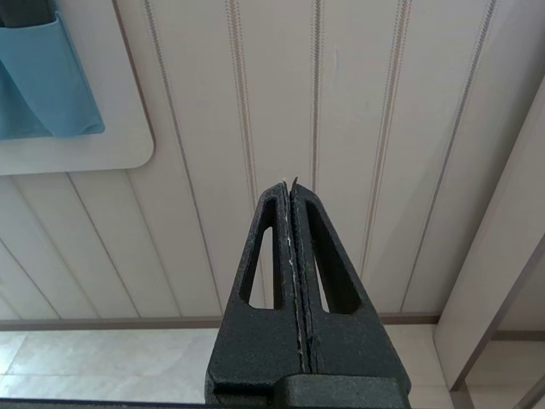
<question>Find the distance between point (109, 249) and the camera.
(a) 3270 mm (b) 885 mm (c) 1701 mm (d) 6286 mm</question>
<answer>(b) 885 mm</answer>
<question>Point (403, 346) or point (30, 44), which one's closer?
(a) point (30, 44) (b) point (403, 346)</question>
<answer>(a) point (30, 44)</answer>
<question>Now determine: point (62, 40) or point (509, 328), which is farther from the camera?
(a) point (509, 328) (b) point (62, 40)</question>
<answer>(a) point (509, 328)</answer>
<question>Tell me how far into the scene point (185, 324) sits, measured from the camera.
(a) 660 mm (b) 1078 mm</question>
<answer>(b) 1078 mm</answer>
